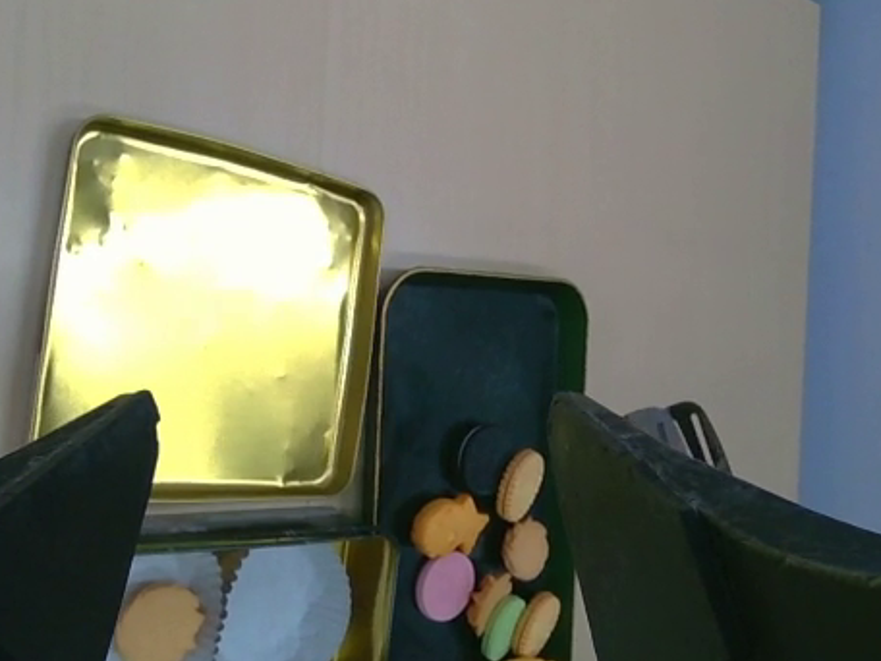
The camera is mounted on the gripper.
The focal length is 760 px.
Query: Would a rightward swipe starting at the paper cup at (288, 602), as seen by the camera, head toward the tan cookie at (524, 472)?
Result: yes
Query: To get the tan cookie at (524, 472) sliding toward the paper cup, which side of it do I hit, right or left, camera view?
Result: right
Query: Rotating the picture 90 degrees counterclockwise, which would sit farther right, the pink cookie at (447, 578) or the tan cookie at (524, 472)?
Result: the pink cookie
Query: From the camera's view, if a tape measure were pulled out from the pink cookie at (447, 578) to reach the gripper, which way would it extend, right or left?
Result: left
